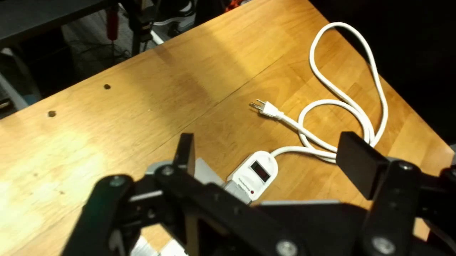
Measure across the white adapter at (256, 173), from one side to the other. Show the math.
Real span ≈ 5.3 cm
Edges: (242, 162), (269, 184)
Apparent span = sqrt((269 - 242)^2 + (184 - 162)^2) = 35 px
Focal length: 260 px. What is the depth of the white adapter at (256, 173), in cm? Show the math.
Distance from the camera = focal length * real span / apparent span = 260 * 5.3 / 35 = 39.4 cm
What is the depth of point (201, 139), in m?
0.409
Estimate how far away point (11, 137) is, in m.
0.315
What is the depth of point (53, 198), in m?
0.307
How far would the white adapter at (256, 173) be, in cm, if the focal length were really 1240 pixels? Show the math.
Distance from the camera = focal length * real span / apparent span = 1240 * 5.3 / 35 = 187.8 cm
